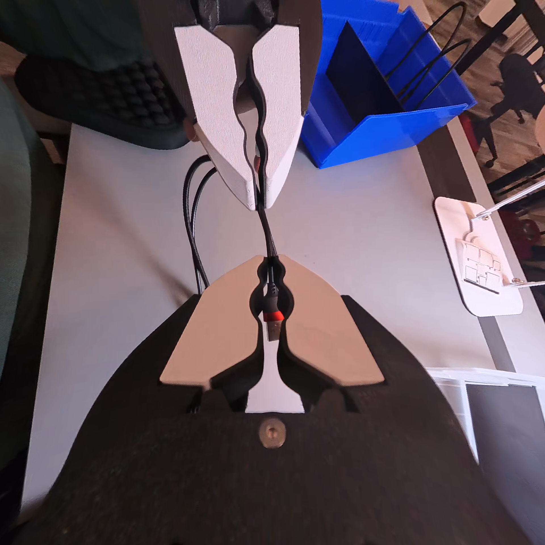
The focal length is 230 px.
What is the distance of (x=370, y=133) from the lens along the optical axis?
0.298 m

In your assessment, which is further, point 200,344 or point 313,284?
point 313,284

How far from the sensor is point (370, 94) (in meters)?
0.371

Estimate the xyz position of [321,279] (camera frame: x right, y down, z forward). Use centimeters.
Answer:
(2.3, 0.3, 10.5)

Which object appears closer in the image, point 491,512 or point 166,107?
point 491,512

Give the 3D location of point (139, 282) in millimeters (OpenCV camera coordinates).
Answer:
(-129, 10, 223)

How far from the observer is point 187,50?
0.114 meters

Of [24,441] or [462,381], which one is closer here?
[24,441]

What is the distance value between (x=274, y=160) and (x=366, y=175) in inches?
12.29

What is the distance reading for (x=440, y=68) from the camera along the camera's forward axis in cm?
39.4

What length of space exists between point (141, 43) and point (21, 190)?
16.8cm

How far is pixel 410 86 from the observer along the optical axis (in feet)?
1.404

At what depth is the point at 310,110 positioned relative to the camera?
305 mm

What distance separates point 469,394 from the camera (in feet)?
1.028

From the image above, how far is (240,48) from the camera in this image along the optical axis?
0.135 metres

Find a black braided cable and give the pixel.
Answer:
[269, 236]

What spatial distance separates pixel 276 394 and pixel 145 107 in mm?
346

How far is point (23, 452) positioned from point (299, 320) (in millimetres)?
318
